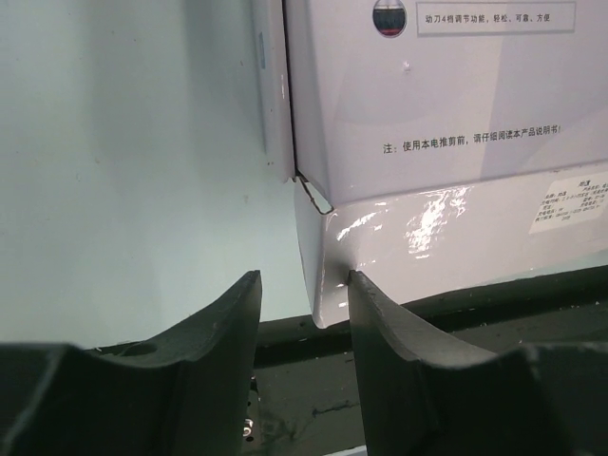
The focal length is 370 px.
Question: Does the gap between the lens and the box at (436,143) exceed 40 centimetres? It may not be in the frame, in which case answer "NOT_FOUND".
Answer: No.

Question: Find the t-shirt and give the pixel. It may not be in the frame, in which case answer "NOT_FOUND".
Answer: NOT_FOUND

